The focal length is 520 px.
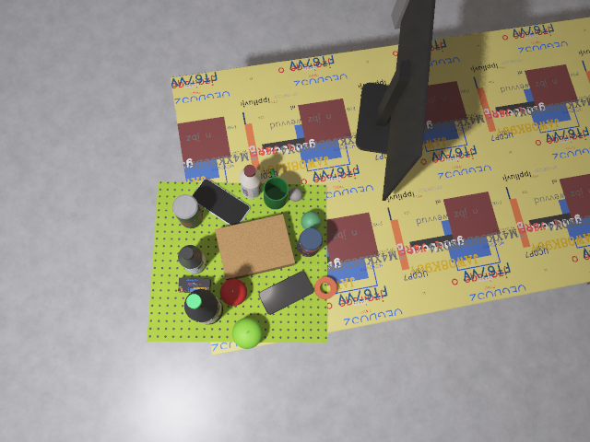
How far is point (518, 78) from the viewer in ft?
5.27

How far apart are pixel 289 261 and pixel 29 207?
1.38 meters

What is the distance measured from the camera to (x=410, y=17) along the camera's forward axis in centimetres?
138.3

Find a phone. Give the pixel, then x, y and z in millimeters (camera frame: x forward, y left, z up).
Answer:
(286, 293), at (1406, 24, -197)

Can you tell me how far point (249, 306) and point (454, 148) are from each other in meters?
0.76

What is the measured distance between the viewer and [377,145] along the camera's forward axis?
151.9 centimetres

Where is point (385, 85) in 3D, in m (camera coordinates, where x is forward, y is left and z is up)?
(1.567, -0.275, 0.412)

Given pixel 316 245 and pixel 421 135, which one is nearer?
pixel 421 135

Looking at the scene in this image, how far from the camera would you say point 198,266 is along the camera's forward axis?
1.33m

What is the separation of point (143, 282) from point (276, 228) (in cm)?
96.4

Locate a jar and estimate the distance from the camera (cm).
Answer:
(310, 242), 134.1 cm

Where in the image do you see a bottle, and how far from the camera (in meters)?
(251, 181), 1.342 meters

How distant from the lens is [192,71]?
93.62 inches

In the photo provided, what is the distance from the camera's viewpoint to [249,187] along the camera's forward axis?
136.2 cm

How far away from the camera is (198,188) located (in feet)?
4.80

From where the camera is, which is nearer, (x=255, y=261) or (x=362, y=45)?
(x=255, y=261)

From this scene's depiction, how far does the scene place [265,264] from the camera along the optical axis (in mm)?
1383

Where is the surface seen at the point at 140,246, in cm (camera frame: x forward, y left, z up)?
(217.8, 65.0, -10.7)

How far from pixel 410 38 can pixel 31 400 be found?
6.214 ft

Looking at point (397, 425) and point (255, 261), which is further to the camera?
point (397, 425)
